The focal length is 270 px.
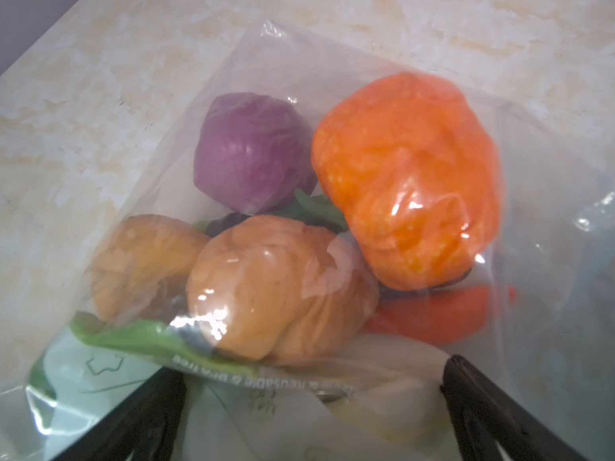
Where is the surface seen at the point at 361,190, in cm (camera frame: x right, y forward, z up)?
(2.2, 10.6, 1.5)

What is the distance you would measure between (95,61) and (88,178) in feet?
0.42

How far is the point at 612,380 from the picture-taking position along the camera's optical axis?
14.3 cm

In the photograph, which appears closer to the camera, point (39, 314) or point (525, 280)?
point (525, 280)

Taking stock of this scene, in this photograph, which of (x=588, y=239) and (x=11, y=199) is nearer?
(x=588, y=239)

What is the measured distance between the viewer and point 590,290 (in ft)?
0.51

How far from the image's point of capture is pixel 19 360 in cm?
19.0

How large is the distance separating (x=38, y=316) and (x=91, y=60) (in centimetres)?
23.1

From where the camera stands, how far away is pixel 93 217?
21.5cm

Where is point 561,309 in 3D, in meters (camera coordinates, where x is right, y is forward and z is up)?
(0.149, 0.155, -0.043)

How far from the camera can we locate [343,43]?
0.762 feet

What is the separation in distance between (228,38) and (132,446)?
0.29 meters

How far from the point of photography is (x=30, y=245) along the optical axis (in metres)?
0.21

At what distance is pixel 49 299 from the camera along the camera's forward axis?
20.0 centimetres

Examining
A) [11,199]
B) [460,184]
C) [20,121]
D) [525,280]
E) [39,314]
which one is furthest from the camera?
[20,121]

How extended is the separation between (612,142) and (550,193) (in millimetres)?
60

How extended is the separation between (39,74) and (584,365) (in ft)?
1.61

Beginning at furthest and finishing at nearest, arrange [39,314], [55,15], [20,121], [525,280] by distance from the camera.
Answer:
[55,15] > [20,121] > [39,314] > [525,280]

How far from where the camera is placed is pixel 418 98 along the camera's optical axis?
10.8 cm

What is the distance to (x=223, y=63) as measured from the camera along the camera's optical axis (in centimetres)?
24.4

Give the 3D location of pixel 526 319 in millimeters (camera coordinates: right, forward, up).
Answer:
(129, 156, -49)

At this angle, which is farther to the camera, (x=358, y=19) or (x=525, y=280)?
(x=358, y=19)
